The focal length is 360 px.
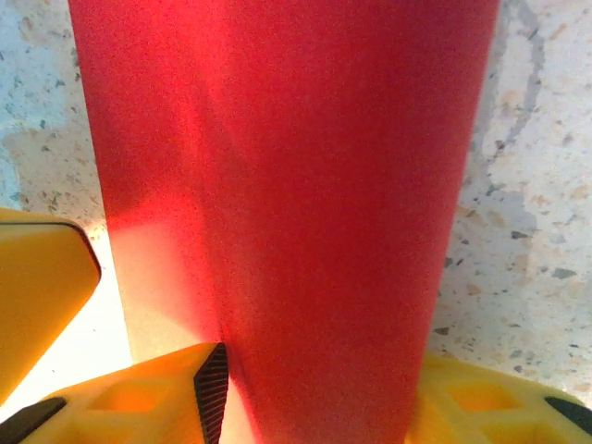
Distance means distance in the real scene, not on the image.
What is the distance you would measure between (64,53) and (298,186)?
6.3 centimetres

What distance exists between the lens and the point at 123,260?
0.097 metres

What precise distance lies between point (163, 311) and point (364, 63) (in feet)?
0.264

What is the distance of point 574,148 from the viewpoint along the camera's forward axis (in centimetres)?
6.2

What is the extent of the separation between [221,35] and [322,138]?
0.026 metres

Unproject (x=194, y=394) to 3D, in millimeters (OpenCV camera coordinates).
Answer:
(-19, 32, 68)

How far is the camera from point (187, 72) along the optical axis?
71mm

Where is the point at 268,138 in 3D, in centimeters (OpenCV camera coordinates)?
(-0.5, -1.6, 6.5)

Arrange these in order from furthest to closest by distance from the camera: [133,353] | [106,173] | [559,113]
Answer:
[133,353]
[106,173]
[559,113]

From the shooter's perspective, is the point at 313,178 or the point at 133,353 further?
the point at 133,353

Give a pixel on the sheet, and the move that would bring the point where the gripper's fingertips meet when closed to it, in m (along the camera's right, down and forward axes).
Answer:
(305,185), offset (0.000, -0.042, -0.028)

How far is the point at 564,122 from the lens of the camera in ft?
0.198

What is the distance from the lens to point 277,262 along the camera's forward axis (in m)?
0.072

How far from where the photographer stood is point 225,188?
2.95 inches

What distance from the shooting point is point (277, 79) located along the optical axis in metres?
0.061

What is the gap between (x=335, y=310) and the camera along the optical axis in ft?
0.225

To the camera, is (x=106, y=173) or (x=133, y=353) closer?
(x=106, y=173)
